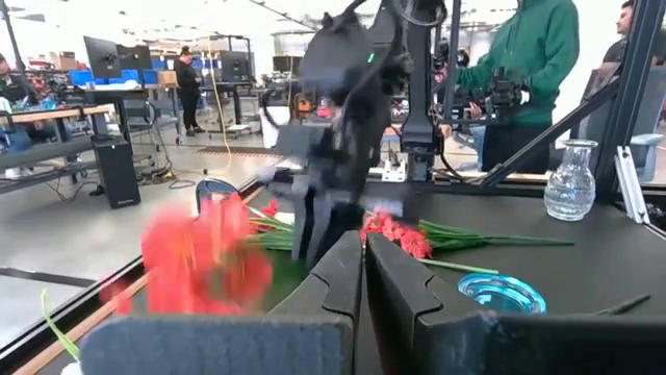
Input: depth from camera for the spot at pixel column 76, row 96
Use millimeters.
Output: Depth: 3347 mm.
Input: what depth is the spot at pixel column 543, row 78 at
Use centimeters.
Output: Maybe 142.5 cm.
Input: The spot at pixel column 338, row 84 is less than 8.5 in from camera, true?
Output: no
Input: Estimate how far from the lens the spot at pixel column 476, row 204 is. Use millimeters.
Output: It's 670 mm away.
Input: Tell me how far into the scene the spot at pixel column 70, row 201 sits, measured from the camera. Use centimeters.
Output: Depth: 348.2 cm.
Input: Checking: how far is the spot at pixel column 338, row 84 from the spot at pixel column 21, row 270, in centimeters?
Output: roughly 296.4 cm
